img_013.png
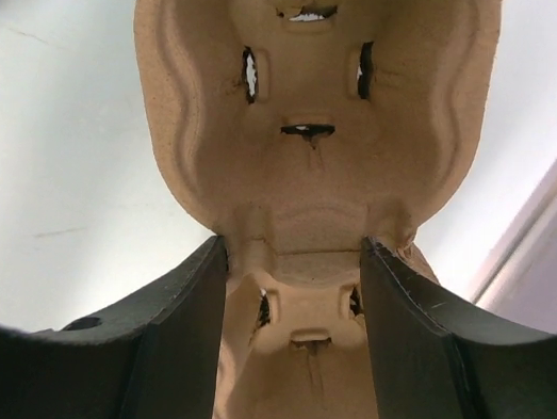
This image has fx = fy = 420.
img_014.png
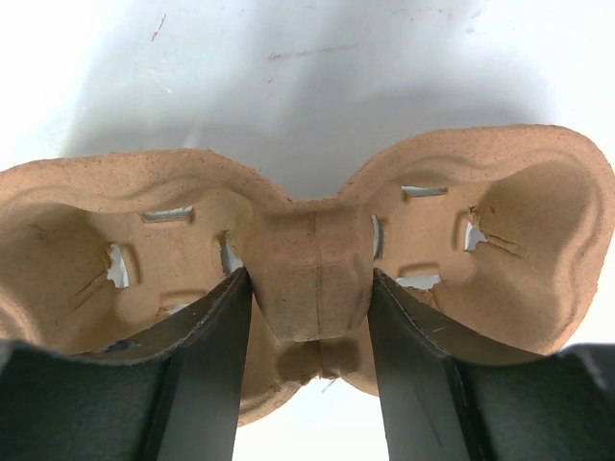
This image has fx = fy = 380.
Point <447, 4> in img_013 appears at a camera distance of 4.7 inches.
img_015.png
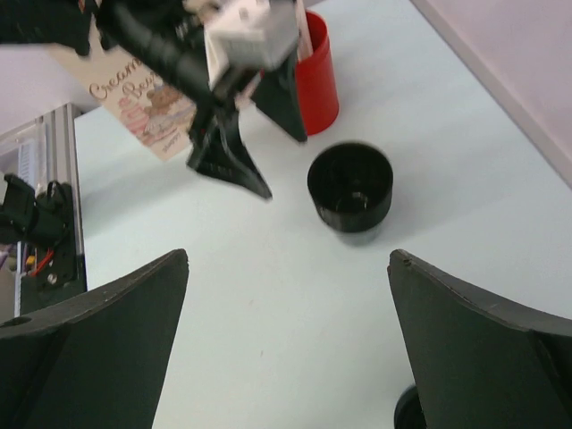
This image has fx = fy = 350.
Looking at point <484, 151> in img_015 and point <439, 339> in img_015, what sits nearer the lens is point <439, 339> in img_015.
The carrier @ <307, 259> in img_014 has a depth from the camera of 4.4 inches.
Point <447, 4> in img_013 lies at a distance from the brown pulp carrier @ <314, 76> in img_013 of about 2.2 inches.
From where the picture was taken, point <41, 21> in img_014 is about 4.7 inches away.
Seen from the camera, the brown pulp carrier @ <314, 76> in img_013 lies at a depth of 6.4 inches.
